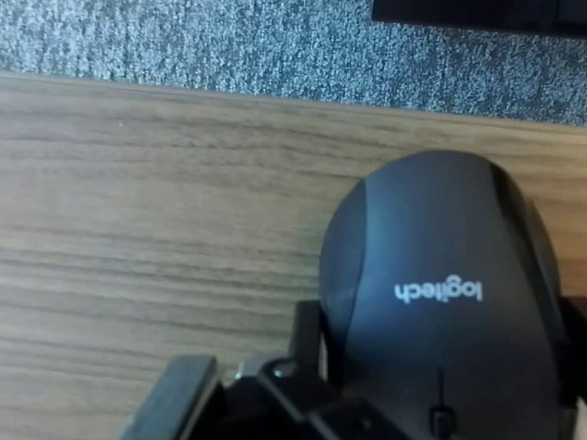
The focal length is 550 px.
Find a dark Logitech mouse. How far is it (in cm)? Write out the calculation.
Location: (441, 279)
Edge pixels: (321, 299), (558, 297)
Size in the image = sqrt((558 - 321)^2 + (299 - 297)^2) = 237 px
Physical size ≈ 5.9 cm
Distance from the camera = focal length * physical size / size in the image = 550 * 5.9 / 237 = 13.7 cm
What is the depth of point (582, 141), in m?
0.174
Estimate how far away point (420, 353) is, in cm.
12.7
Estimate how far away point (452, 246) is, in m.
0.132
